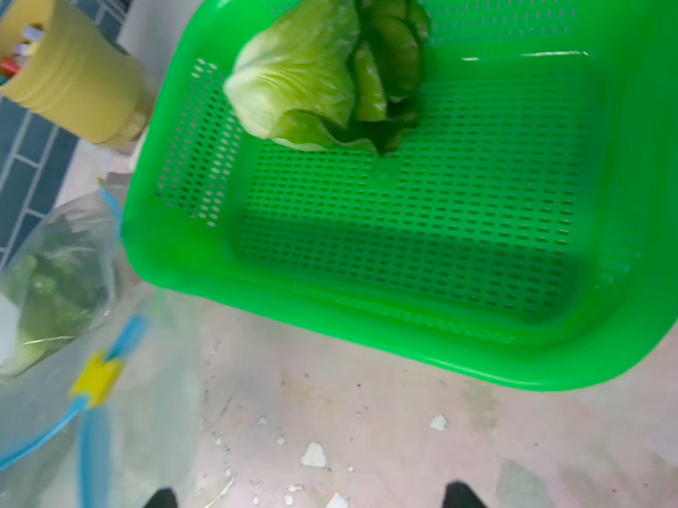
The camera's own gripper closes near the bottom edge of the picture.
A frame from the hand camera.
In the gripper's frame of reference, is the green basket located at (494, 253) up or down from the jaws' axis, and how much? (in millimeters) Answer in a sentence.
The up/down move of the end effector in its own frame that lines it up with the green basket located at (494, 253) is 51 mm down.
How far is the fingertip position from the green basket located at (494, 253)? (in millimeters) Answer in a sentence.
From the end effector fingertips to the green basket it is 261 mm.
